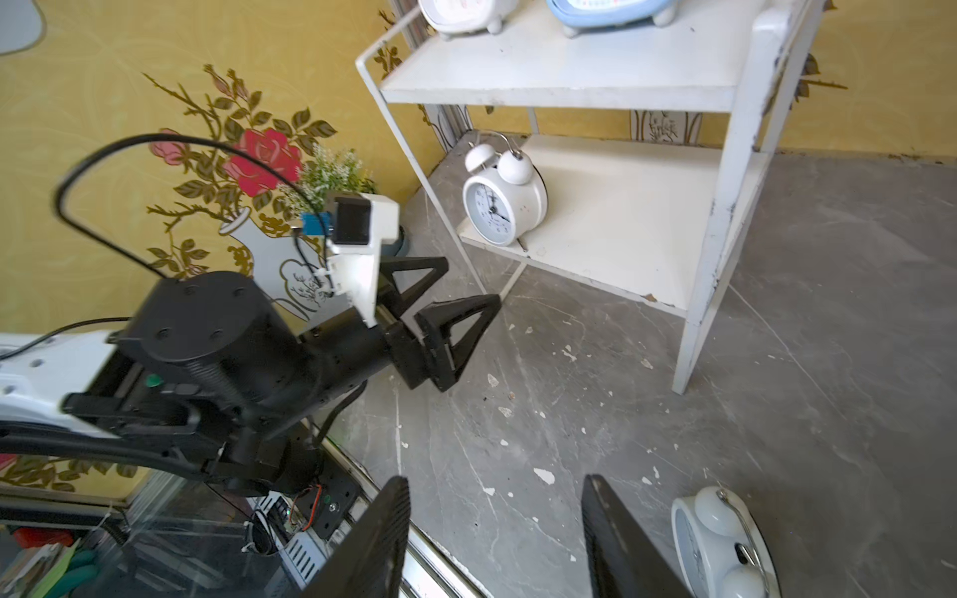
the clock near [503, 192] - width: 8.1 centimeters
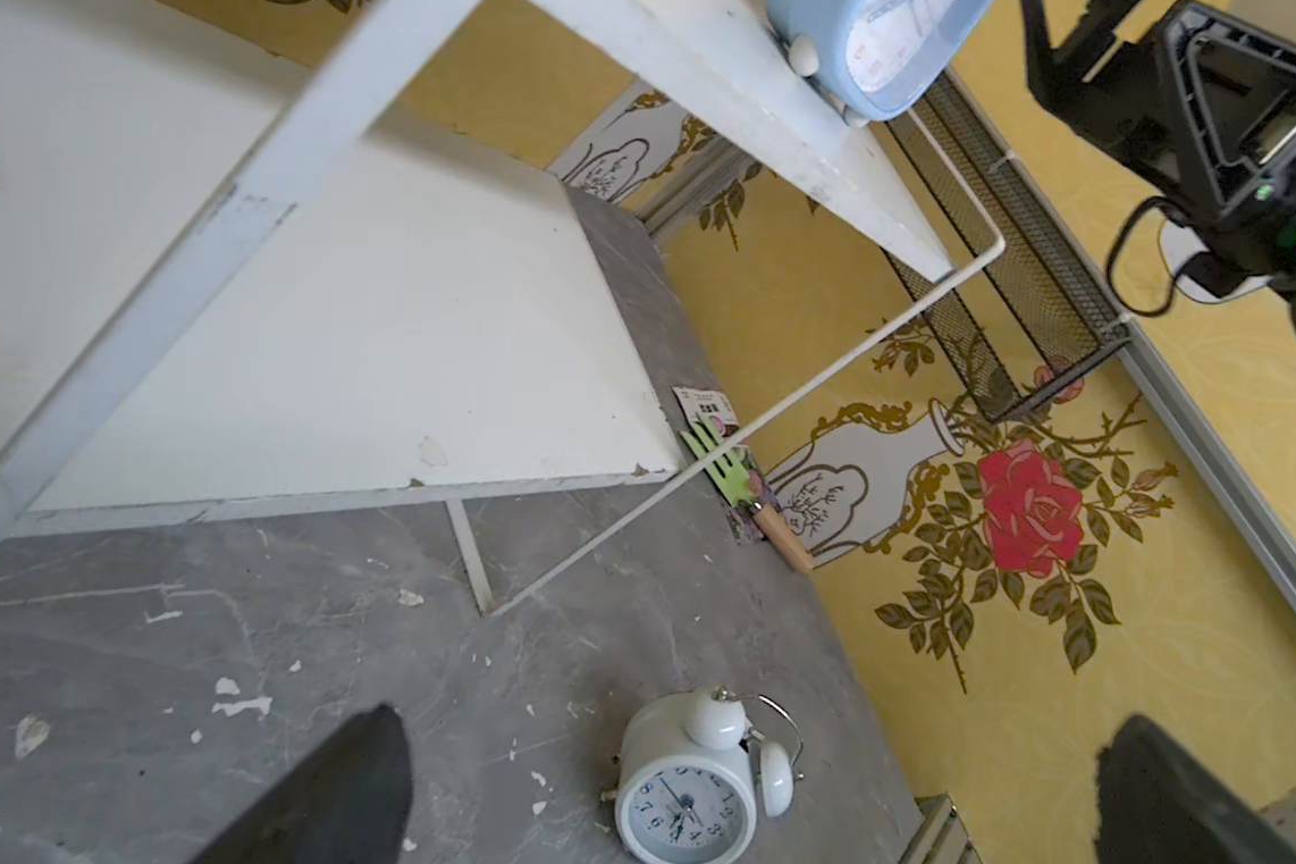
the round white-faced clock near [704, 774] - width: 9.8 centimeters
